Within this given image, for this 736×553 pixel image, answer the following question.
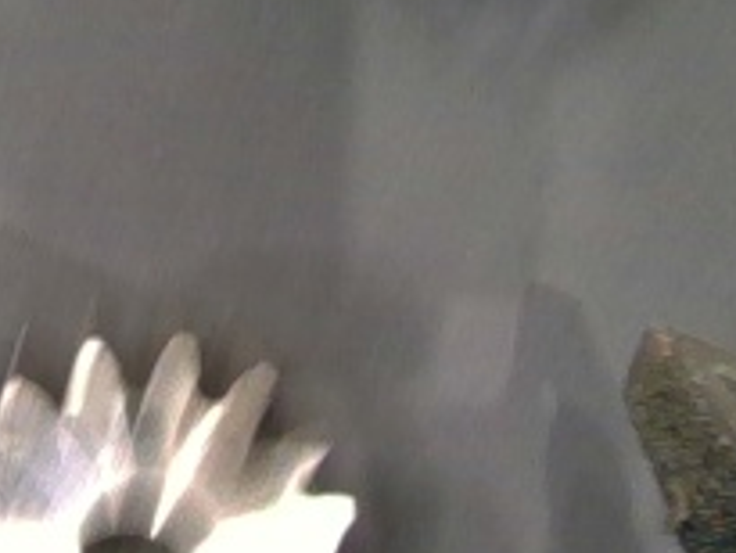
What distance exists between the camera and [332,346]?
16.7 cm

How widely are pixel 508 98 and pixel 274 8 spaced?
0.033 meters

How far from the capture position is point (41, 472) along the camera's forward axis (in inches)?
6.21

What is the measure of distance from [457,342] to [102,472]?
0.053 m

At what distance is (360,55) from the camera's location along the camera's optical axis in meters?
0.160

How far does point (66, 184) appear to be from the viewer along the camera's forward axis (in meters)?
0.155

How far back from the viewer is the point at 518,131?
0.545ft

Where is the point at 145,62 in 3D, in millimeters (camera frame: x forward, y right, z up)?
(154, -30, 28)

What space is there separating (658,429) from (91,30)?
0.084 metres

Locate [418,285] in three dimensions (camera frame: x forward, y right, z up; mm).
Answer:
(168, 6, -1)

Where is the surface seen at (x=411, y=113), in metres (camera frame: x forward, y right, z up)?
(0.163, 0.005, 0.021)

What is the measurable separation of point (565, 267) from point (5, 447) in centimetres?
8.2

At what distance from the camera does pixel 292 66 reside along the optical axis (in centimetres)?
15.8

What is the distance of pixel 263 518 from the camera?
0.544 feet

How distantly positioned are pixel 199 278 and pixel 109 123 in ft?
0.080

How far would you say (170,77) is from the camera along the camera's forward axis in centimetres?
15.5

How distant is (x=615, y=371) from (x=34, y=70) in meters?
0.091

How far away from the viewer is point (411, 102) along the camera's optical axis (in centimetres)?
16.2
